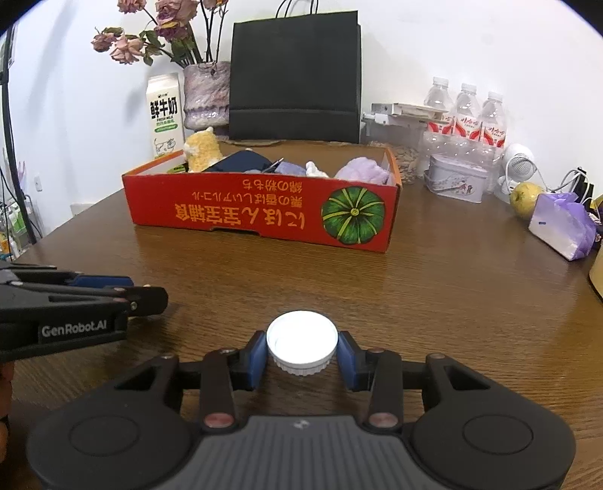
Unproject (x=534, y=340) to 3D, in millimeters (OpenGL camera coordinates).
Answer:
(189, -57, -165)

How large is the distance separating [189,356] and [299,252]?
14.6 cm

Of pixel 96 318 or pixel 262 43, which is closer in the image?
pixel 96 318

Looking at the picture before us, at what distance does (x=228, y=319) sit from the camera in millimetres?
193

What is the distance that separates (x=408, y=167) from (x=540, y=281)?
31.1cm

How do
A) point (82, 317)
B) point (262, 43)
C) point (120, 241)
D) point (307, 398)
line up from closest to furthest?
1. point (82, 317)
2. point (307, 398)
3. point (120, 241)
4. point (262, 43)

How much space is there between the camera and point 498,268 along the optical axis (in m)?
0.252

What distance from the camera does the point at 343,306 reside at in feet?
0.675

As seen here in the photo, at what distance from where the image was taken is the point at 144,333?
0.579 ft

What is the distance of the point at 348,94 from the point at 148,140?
1.993 feet

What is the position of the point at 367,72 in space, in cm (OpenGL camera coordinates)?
(13.4, 41.3, -46.5)

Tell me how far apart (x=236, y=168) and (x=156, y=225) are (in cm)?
12.8

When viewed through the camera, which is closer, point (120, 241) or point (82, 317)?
point (82, 317)

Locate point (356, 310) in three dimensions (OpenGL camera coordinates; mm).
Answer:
(39, -29, -202)

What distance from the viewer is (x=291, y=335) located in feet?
0.449

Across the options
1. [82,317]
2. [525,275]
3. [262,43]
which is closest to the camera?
[82,317]

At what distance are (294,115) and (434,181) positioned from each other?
27.7 cm

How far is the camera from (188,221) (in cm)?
30.0

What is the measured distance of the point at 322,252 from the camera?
0.269 metres

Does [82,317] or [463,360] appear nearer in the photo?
[82,317]

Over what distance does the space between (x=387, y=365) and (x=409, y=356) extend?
9.5 centimetres

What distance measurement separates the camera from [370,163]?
0.308 meters

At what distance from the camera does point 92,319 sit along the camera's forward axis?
3.42 inches
